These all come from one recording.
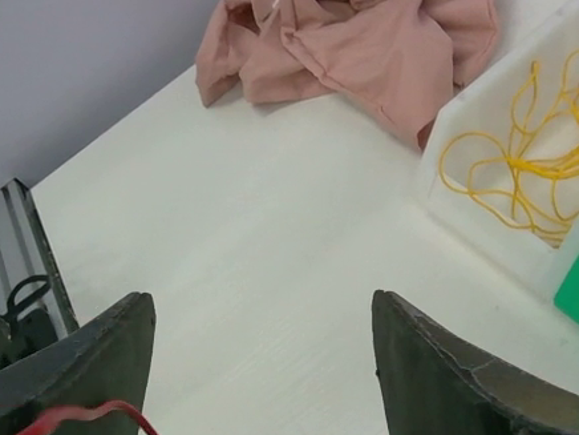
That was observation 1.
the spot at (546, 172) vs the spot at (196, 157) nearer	The spot at (546, 172).
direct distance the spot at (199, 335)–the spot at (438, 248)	19.3 centimetres.
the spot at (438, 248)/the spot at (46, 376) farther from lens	The spot at (438, 248).
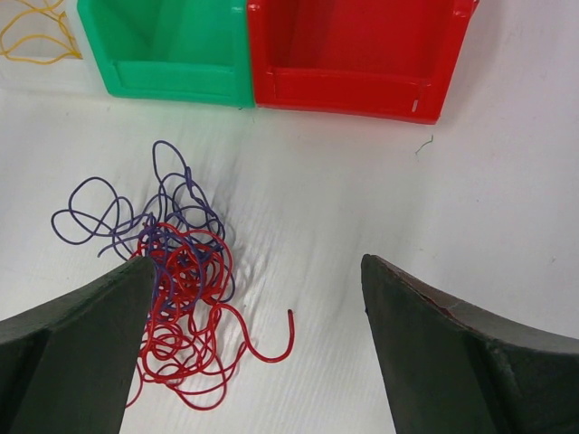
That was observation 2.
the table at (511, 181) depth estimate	26.3 centimetres.
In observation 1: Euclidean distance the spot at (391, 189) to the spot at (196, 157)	20.3 centimetres.
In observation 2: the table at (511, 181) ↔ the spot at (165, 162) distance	24.9 centimetres.
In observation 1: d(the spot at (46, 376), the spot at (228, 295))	37.0 centimetres.
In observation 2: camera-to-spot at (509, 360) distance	6.3 centimetres.
